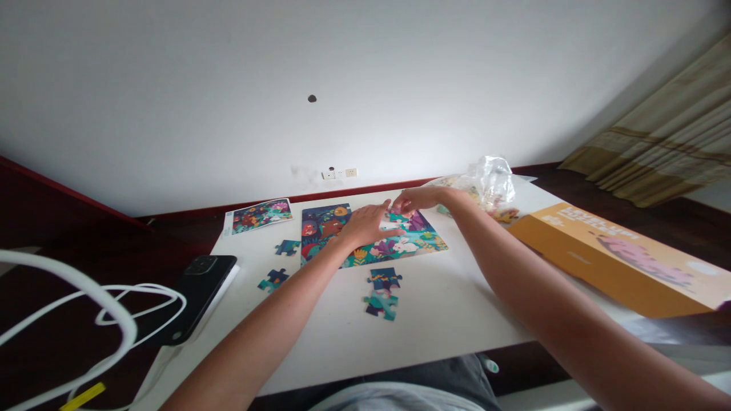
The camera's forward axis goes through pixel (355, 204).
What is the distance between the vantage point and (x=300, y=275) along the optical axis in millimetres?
296

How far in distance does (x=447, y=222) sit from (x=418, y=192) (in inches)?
5.89

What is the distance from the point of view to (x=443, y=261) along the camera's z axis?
354 mm

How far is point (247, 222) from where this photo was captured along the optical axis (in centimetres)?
48.1

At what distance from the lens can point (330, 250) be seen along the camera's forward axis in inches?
13.09

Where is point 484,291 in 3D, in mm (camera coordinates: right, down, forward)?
(222, 198, 304)

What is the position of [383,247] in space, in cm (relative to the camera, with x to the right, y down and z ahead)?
(5.9, 12.4, 38.5)

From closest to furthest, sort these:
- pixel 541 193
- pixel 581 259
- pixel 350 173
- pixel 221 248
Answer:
1. pixel 581 259
2. pixel 221 248
3. pixel 541 193
4. pixel 350 173

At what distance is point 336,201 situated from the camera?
0.525 metres

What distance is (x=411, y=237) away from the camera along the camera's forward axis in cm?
39.7

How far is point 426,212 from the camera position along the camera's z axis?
0.460 meters

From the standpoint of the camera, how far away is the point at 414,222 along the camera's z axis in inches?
17.20

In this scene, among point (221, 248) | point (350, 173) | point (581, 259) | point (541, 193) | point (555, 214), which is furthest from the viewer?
point (350, 173)

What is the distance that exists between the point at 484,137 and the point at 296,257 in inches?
63.55

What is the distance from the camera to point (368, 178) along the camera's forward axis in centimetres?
141.9

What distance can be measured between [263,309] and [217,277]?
0.141m

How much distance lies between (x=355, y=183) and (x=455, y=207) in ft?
3.794

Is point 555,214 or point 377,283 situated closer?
point 377,283

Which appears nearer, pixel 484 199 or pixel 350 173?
pixel 484 199

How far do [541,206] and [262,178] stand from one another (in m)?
2.188

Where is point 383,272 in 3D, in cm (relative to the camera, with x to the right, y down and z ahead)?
(5.3, 17.3, 34.1)

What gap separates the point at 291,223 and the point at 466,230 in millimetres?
391
